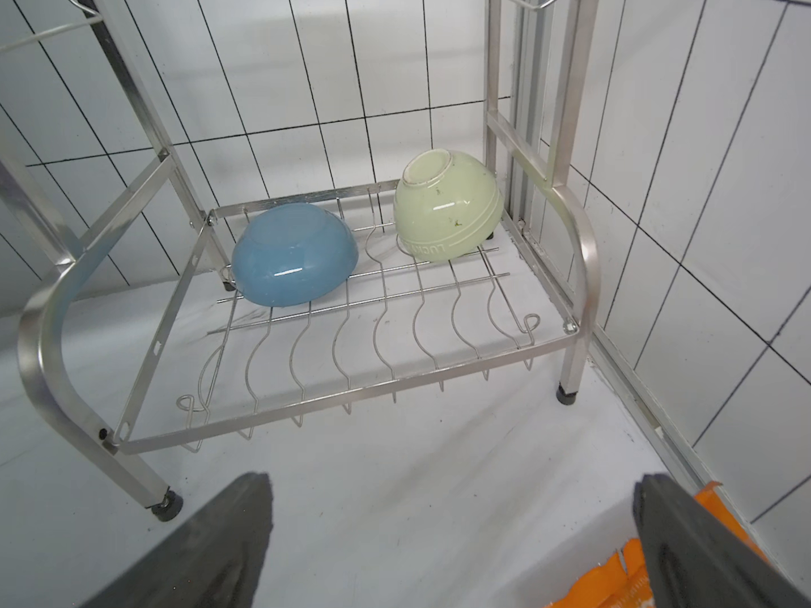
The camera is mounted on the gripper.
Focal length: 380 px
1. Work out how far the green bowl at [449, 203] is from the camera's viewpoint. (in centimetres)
Roughly 34.6 centimetres from the viewpoint.
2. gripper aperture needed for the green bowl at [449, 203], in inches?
4.0 inches
